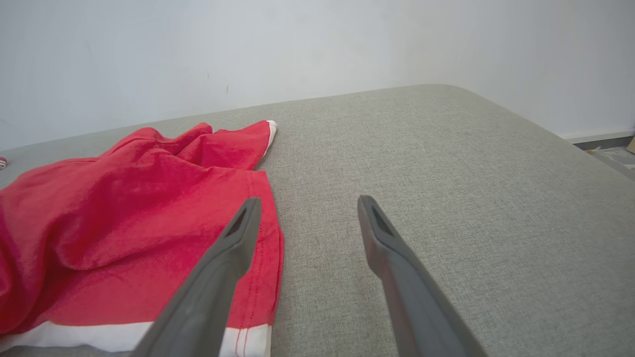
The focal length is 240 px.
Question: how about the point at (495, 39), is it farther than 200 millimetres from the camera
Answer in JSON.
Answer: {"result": true}

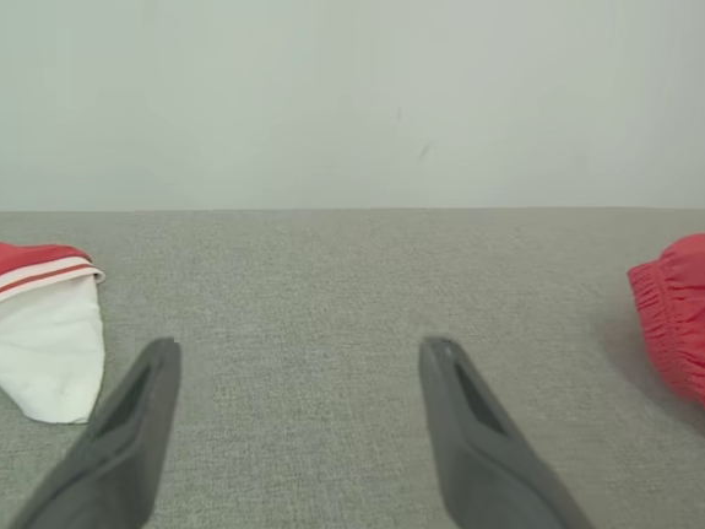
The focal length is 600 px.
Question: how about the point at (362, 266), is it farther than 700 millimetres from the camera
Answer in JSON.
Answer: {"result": false}

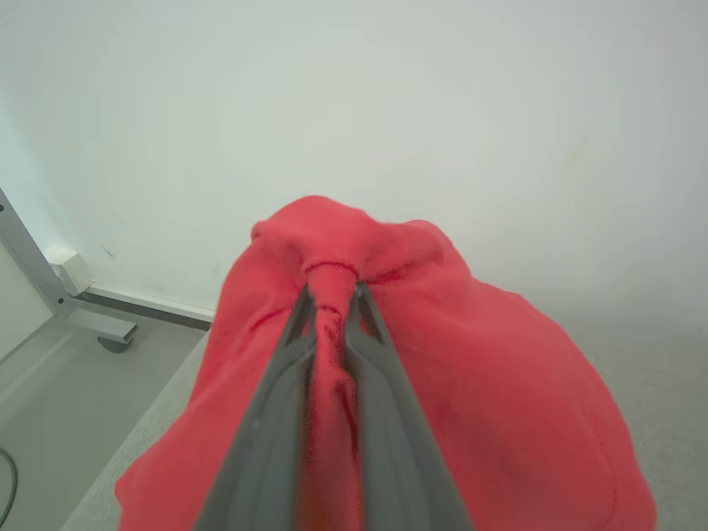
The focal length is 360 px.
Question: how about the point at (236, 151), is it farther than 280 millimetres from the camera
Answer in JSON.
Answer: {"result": true}

